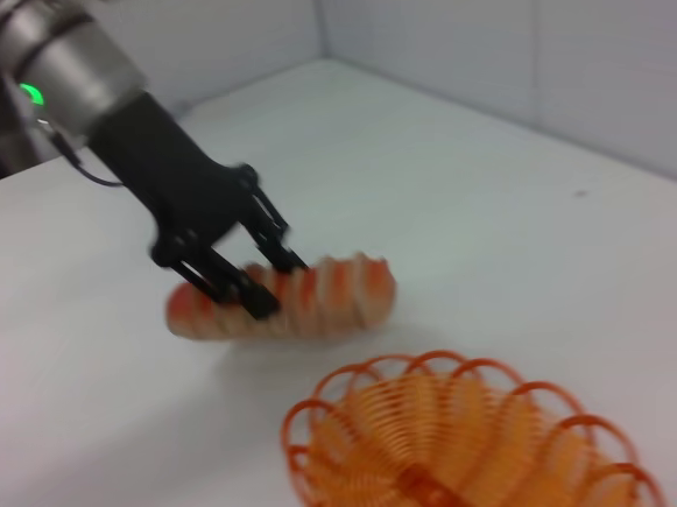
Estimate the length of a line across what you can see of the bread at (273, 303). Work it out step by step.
Real span ≈ 14.7 cm
Edge pixels: (165, 315), (395, 291)
Span in the image = √((395 − 165)² + (315 − 291)²) = 231 px
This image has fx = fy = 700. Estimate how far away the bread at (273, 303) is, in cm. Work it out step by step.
Depth = focal length × real span / span in the image = 700 × 14.7 / 231 = 44.5 cm
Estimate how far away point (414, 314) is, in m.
0.472
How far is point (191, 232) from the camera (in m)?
0.378
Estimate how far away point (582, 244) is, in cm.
49.2
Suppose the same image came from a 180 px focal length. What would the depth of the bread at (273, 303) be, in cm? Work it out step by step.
Depth = focal length × real span / span in the image = 180 × 14.7 / 231 = 11.5 cm
